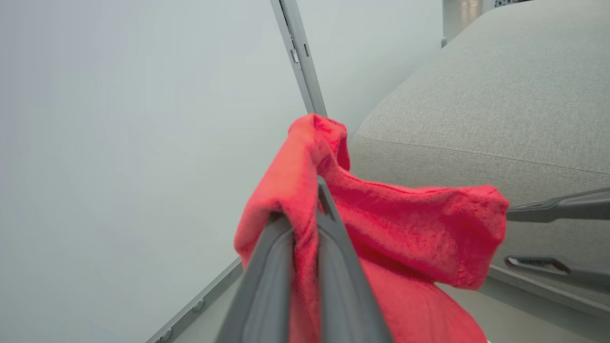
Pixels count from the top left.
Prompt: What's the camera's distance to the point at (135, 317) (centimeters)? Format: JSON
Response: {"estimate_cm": 52.4}

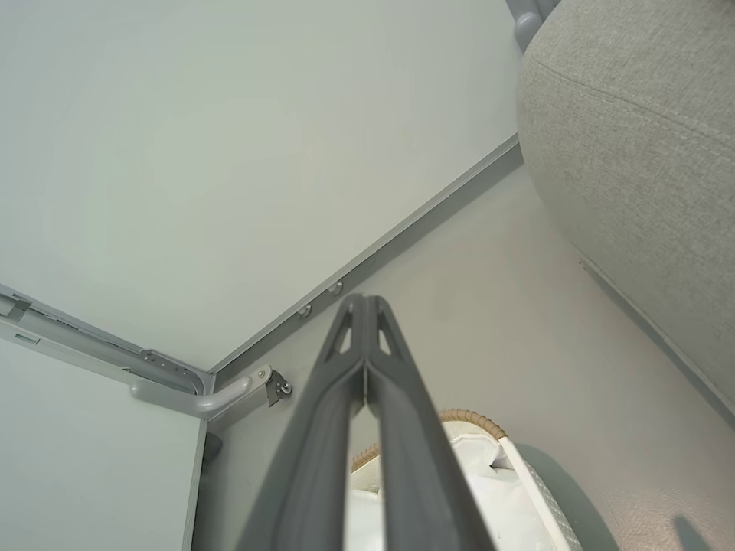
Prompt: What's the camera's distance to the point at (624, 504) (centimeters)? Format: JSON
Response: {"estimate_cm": 35.7}

